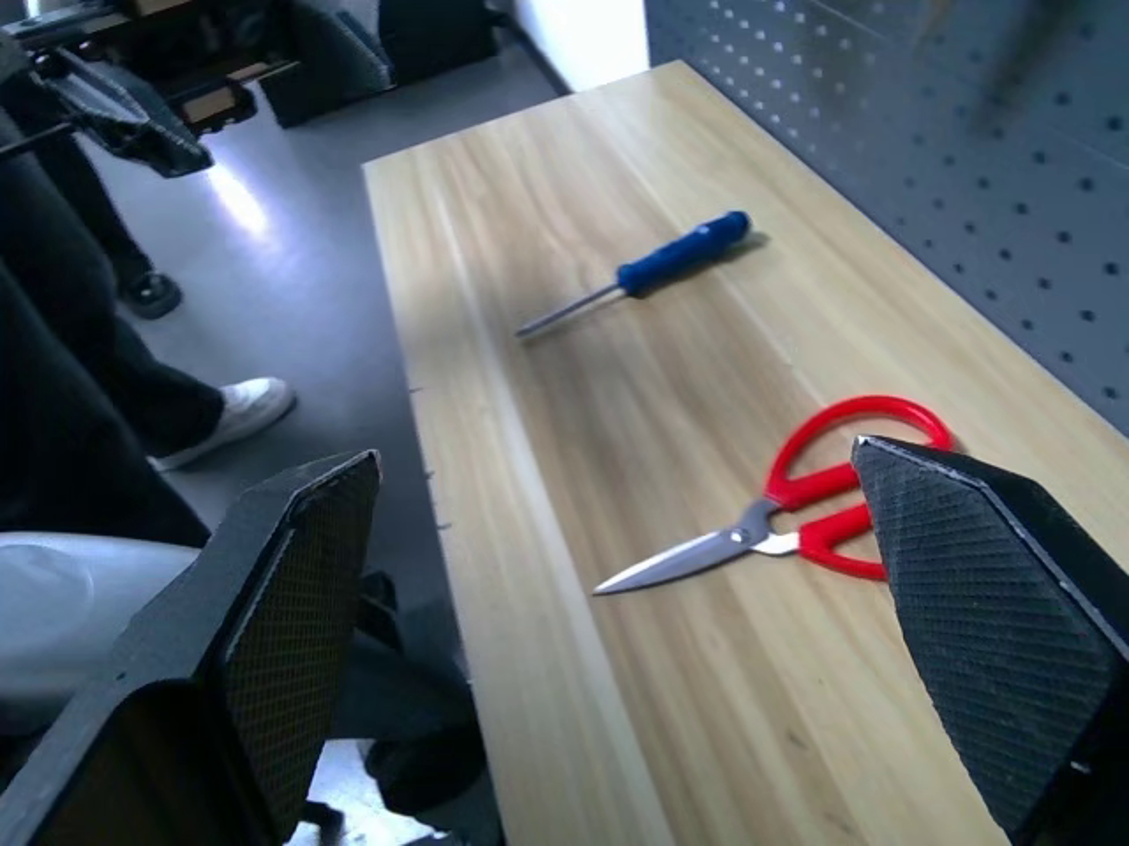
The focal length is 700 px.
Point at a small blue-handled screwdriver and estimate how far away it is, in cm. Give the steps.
Pixel: (699, 247)
Opposite edges: (518, 337), (749, 222)
Span in pixels = √((749 - 518)² + (337 - 222)²) = 258 px
True span ≈ 15.5 cm
Distance from the camera = focal length × true span / span in pixels = 700 × 15.5 / 258 = 42.1 cm
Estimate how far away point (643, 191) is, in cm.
48.1
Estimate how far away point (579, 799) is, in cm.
24.6
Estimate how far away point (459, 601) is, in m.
0.308
